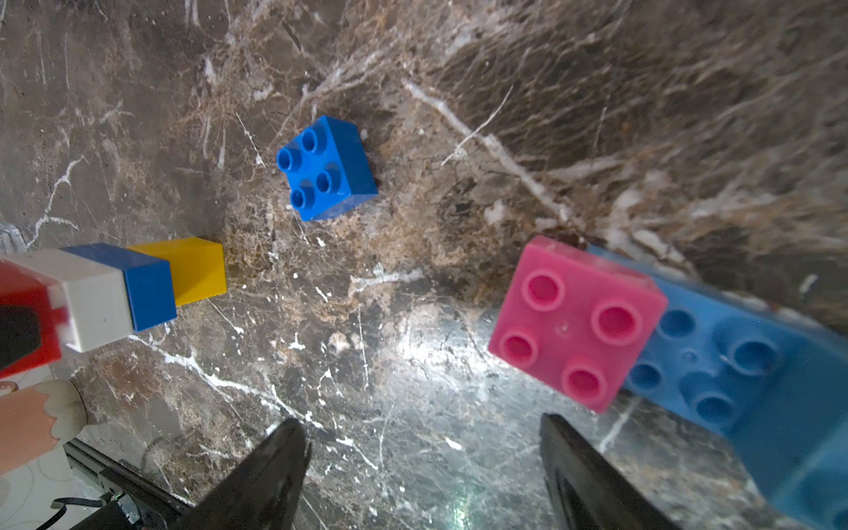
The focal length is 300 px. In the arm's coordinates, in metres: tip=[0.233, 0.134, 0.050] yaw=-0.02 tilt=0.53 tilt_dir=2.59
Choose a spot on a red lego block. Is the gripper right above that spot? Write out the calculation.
Red lego block: at (581, 312)
Where the gripper would land: (468, 366)
Error right in the picture ≈ 0.040 m
Error up in the picture ≈ 0.045 m
Picture right, in the arm's axes = (cos(yaw), sin(yaw)) = (cos(-0.02), sin(-0.02)) = (1.000, -0.020)
Picture up, in the arm's axes = (-sin(yaw), cos(yaw)) = (0.020, 1.000)
Move = error right * picture right + error up * picture up = 0.040 * (1.000, -0.020) + 0.045 * (0.020, 1.000) = (0.041, 0.044) m
New position = tip + move = (0.233, 0.134) + (0.041, 0.044) = (0.274, 0.178) m
Length of the move = sqrt(0.041^2 + 0.044^2) = 0.060 m
Lined up (within 0.02 m)? 0.060 >= 0.02, so no
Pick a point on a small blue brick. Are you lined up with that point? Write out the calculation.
Small blue brick: at (145, 269)
Where the gripper would land: (468, 366)
Error right in the picture ≈ -0.158 m
Error up in the picture ≈ 0.035 m
Picture right, in the arm's axes = (cos(yaw), sin(yaw)) = (cos(-0.02), sin(-0.02)) = (1.000, -0.020)
Picture up, in the arm's axes = (-sin(yaw), cos(yaw)) = (0.020, 1.000)
Move = error right * picture right + error up * picture up = -0.158 * (1.000, -0.020) + 0.035 * (0.020, 1.000) = (-0.157, 0.038) m
New position = tip + move = (0.233, 0.134) + (-0.157, 0.038) = (0.076, 0.172) m
Length of the move = sqrt((-0.157)^2 + 0.038^2) = 0.162 m
Lined up (within 0.02 m)? 0.162 >= 0.02, so no
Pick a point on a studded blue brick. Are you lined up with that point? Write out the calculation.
Studded blue brick: at (322, 160)
Where the gripper would land: (468, 366)
Error right in the picture ≈ -0.058 m
Error up in the picture ≈ 0.083 m
Picture right, in the arm's axes = (cos(yaw), sin(yaw)) = (cos(-0.02), sin(-0.02)) = (1.000, -0.020)
Picture up, in the arm's axes = (-sin(yaw), cos(yaw)) = (0.020, 1.000)
Move = error right * picture right + error up * picture up = -0.058 * (1.000, -0.020) + 0.083 * (0.020, 1.000) = (-0.056, 0.084) m
New position = tip + move = (0.233, 0.134) + (-0.056, 0.084) = (0.177, 0.218) m
Length of the move = sqrt((-0.056)^2 + 0.084^2) = 0.101 m
Lined up (within 0.02 m)? 0.101 >= 0.02, so no
